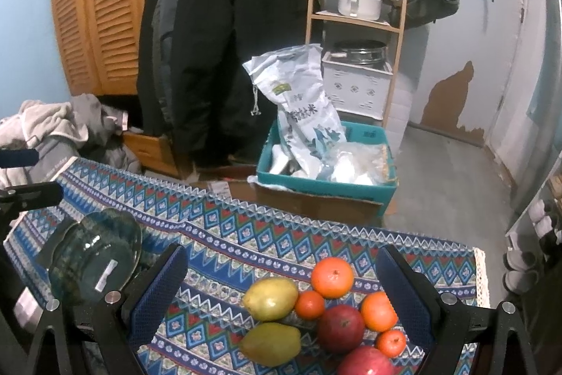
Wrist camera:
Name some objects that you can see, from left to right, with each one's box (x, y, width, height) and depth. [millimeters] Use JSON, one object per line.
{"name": "white plastic bag", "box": [243, 44, 103, 135], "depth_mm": 615}
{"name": "teal plastic basket", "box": [257, 121, 140, 95], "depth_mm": 744}
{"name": "orange fruit", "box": [294, 290, 31, 30], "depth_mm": 314}
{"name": "orange fruit", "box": [311, 257, 43, 42], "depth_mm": 332}
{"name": "red pomegranate", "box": [317, 304, 48, 50], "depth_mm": 275}
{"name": "white storage box", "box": [323, 52, 69, 69], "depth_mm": 697}
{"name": "orange fruit", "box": [360, 291, 38, 41], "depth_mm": 288}
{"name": "orange fruit", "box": [376, 330, 30, 28], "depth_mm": 260}

